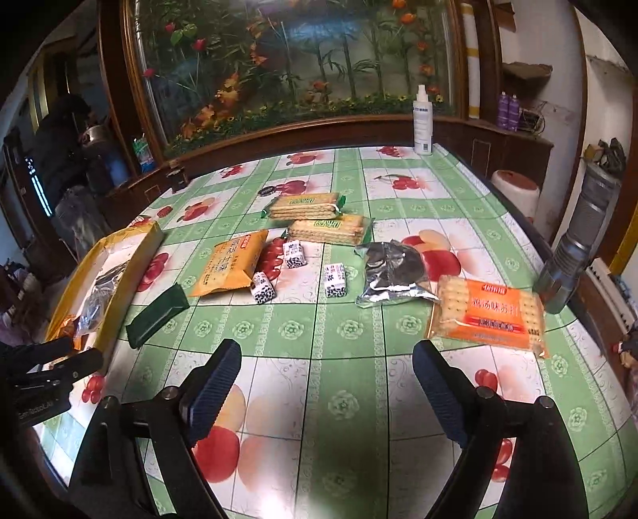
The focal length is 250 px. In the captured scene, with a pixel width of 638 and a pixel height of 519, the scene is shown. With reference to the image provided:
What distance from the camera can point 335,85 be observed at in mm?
1030

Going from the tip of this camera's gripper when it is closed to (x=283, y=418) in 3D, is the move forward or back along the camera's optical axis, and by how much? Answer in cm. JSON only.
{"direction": "forward", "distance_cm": 2.7}

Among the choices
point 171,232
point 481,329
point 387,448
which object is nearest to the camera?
point 387,448

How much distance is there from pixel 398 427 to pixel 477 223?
0.932ft

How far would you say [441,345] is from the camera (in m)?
0.180

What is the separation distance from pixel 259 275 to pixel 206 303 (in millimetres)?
72

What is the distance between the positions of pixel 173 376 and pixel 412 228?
1.062 feet

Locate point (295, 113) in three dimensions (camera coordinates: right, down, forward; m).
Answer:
(-0.160, -0.873, 1.123)

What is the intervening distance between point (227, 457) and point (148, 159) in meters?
1.751

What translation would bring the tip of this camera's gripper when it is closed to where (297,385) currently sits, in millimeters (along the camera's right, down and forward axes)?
(-22, 50, 47)

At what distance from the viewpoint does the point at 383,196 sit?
0.367 m

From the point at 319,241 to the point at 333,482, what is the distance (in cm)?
25.3

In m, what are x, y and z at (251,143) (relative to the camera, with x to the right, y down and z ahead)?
(-0.402, -0.712, 1.161)

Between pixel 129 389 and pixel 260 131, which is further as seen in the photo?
pixel 260 131

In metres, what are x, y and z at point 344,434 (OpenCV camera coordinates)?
(0.014, 0.112, 0.143)

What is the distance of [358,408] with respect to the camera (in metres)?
0.156

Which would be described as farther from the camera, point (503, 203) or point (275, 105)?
point (275, 105)

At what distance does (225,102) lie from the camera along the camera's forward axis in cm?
102.1

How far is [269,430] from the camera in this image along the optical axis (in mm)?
150

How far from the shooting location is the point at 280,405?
0.165 metres

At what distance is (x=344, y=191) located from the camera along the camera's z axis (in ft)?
1.314

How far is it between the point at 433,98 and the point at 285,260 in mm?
1370

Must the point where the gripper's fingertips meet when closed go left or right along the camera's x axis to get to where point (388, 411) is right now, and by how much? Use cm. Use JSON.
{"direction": "right", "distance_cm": 4.5}

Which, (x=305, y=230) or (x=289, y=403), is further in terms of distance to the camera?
(x=305, y=230)

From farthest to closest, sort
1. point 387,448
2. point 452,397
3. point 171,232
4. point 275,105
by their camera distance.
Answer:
point 275,105
point 171,232
point 387,448
point 452,397

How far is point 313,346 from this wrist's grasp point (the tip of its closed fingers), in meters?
0.075

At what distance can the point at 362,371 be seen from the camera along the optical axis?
6.97 inches
